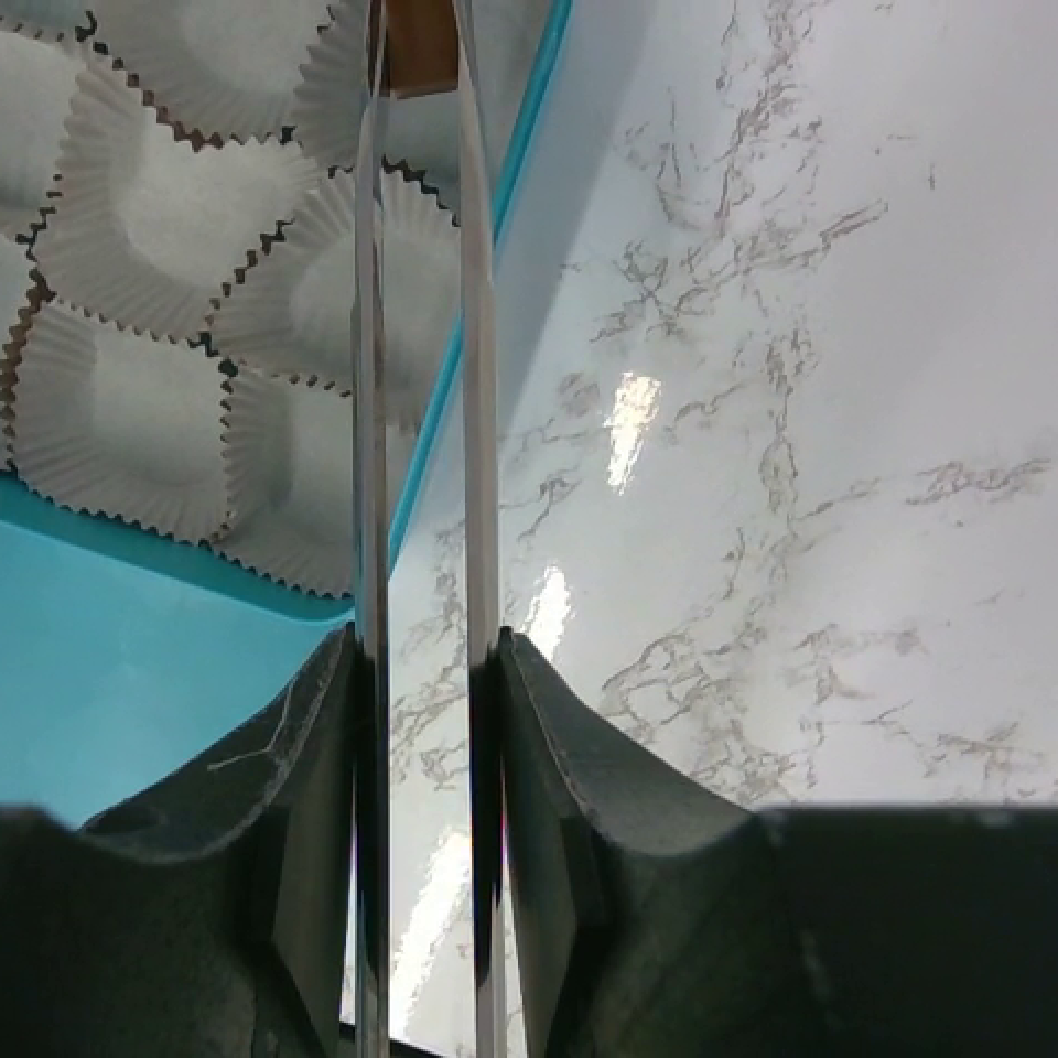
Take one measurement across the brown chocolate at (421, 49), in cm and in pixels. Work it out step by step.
Real size ≈ 1.5 cm
Opposite edges: (384, 49), (457, 49)
Apparent size = 457 − 384 = 73 px
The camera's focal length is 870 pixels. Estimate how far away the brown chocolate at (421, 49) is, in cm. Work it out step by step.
Distance = focal length × real size / apparent size = 870 × 1.5 / 73 = 17.9 cm
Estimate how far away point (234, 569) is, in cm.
25.3
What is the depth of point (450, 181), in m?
0.23
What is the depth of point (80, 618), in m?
0.31
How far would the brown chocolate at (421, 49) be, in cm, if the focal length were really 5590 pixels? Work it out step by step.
Distance = focal length × real size / apparent size = 5590 × 1.5 / 73 = 114.9 cm
